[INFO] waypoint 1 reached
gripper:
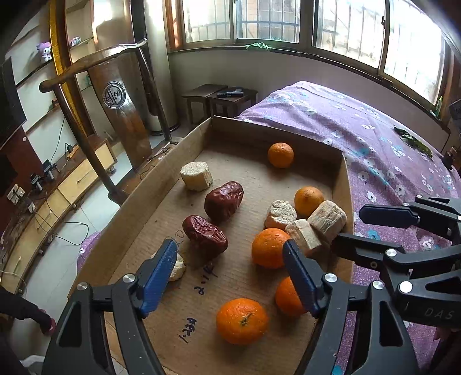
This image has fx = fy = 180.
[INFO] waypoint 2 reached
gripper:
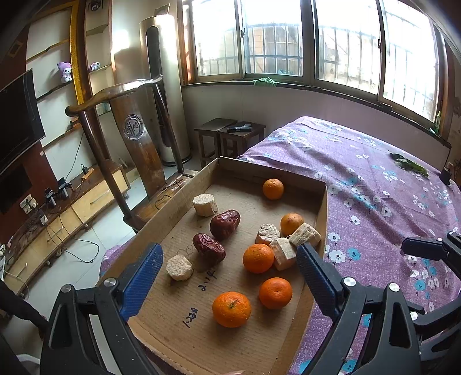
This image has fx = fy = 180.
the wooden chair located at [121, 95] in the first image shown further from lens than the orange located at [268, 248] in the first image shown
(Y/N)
Y.
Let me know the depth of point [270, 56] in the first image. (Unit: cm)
103.7
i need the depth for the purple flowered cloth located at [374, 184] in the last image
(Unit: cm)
32.5
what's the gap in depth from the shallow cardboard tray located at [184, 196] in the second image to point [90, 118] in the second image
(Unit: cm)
91.4
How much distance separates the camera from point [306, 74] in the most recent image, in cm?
114.1
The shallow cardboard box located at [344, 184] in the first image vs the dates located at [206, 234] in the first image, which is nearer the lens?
dates
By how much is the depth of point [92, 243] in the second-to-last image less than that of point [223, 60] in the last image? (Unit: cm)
137.2
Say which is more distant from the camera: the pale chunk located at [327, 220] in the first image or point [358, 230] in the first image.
point [358, 230] in the first image
